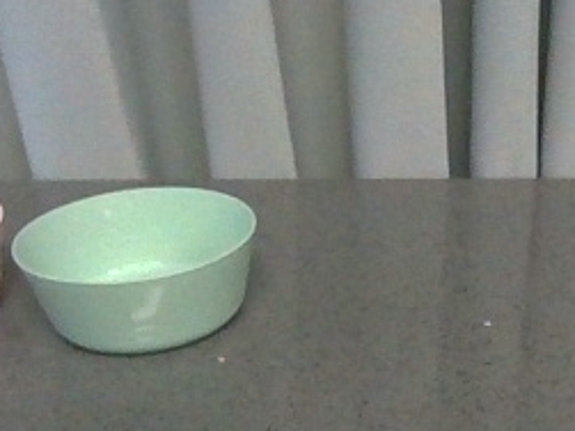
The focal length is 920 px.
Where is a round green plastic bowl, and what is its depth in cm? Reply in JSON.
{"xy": [115, 251], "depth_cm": 49.6}
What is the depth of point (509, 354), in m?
0.428
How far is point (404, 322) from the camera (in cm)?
45.6
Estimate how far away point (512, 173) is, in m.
0.646
